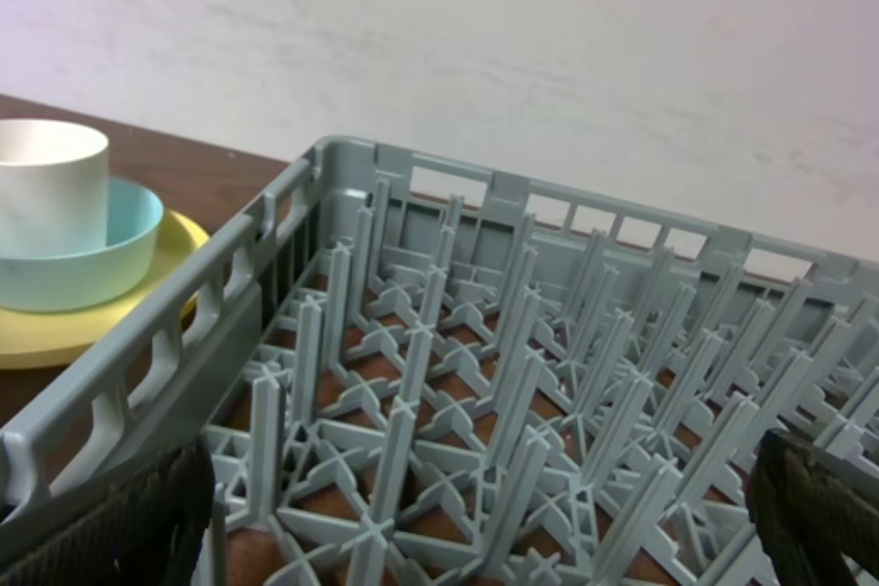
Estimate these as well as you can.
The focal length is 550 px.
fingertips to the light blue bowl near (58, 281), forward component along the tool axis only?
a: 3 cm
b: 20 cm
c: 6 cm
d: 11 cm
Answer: b
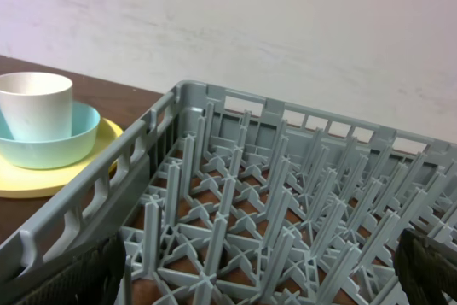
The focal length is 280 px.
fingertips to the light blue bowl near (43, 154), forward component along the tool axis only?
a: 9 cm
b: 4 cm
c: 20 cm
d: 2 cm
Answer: c
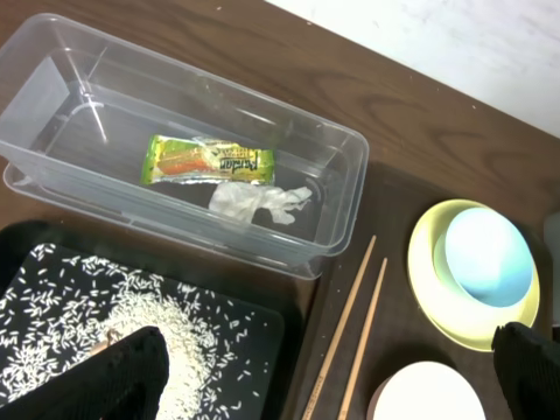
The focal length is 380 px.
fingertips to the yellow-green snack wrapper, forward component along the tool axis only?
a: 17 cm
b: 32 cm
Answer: b
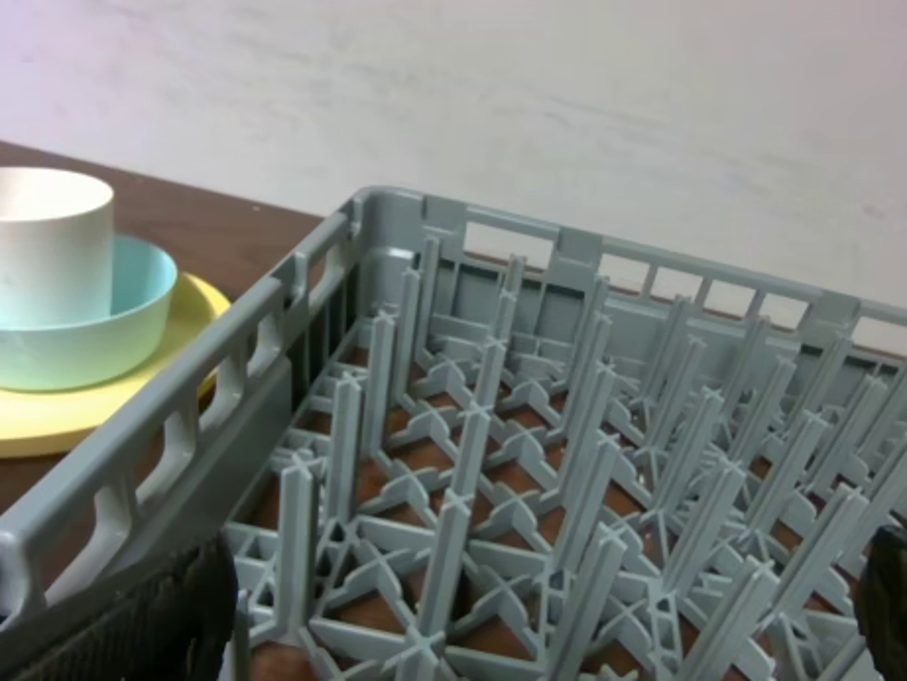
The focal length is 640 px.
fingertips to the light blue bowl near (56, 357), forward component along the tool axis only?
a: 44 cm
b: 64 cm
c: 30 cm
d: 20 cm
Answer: d
